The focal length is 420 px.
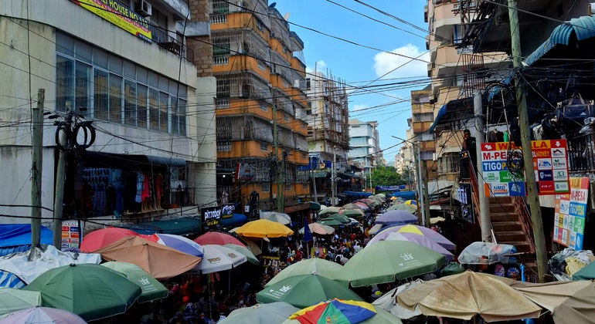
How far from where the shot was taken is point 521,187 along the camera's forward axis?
1041 centimetres

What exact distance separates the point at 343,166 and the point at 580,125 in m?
56.0

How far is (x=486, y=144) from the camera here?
34.3 feet

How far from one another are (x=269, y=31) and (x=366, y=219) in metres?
18.7

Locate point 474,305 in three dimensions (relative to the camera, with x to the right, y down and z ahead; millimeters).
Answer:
(2707, 2210, 6500)

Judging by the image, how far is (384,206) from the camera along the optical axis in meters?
53.5

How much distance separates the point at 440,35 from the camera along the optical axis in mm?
31562

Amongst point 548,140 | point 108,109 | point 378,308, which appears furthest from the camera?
point 108,109

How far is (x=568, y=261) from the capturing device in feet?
28.5

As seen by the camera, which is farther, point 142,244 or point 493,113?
point 493,113

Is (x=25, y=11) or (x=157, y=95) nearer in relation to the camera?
(x=25, y=11)

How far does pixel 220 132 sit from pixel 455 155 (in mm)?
19118

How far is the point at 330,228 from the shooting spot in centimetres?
2284

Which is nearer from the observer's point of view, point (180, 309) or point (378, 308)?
point (378, 308)

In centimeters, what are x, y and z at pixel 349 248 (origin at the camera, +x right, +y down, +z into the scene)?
(276, 460, 2245)

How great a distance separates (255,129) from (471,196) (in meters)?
17.9

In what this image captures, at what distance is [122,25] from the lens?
17062 mm

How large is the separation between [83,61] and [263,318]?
12.7 meters

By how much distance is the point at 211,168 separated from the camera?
23.7 metres

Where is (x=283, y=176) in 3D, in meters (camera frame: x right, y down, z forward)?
(-0.83, 0.88, 25.97)

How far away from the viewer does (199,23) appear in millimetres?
23625

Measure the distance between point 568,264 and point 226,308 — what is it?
887cm

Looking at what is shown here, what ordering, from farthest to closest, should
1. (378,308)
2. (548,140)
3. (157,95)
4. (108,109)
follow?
(157,95) > (108,109) > (548,140) > (378,308)
